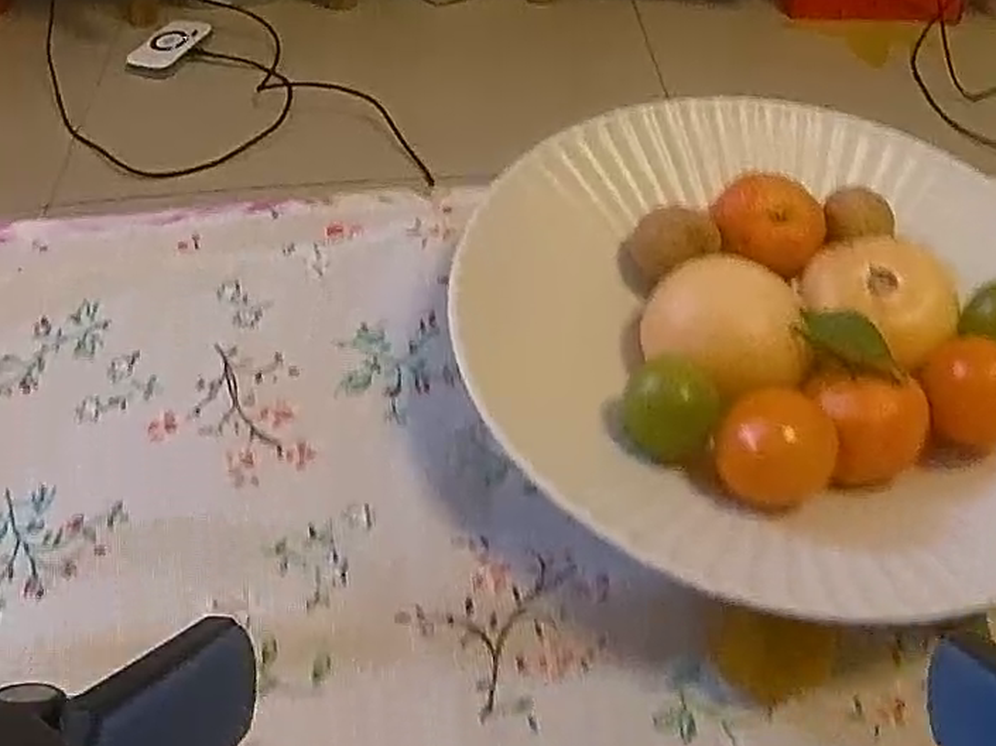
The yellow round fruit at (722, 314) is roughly 1.9 inches across.
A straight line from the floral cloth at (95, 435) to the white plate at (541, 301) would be 5.6 inches long.
